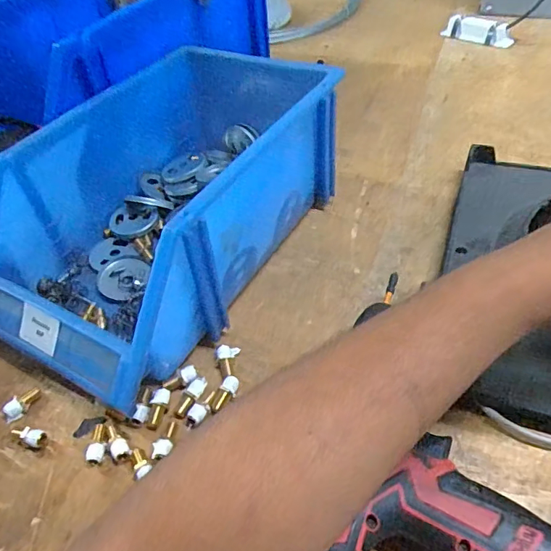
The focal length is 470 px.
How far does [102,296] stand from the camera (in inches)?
16.49

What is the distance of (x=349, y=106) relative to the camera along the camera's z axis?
2.197 feet

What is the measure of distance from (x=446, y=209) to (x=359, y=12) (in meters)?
0.61

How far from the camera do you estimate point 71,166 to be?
417mm

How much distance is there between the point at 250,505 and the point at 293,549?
3.0 centimetres

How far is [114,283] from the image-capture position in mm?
427

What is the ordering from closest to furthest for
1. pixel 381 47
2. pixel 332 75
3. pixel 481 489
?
pixel 481 489 → pixel 332 75 → pixel 381 47

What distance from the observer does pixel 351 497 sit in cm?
21.5

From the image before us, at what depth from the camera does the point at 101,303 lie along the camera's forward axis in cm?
41.2

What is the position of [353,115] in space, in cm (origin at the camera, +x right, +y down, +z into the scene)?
(10.5, -21.6, 64.7)

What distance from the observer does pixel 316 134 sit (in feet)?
1.42

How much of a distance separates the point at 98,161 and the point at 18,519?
0.996 ft

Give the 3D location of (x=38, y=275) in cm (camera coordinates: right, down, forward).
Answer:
(-21.4, 0.0, 41.9)

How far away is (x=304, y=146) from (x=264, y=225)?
0.266 ft

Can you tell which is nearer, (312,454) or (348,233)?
(312,454)

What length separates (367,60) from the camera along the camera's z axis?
77.4 centimetres

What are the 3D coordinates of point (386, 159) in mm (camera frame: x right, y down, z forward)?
(131, -136, 561)

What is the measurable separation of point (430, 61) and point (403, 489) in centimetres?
68.7

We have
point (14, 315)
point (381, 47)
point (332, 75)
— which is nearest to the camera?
point (14, 315)

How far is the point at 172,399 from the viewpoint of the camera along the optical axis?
34.6 centimetres

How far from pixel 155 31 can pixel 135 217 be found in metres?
0.21

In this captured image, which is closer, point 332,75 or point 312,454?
point 312,454

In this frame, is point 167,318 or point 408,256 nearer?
point 167,318
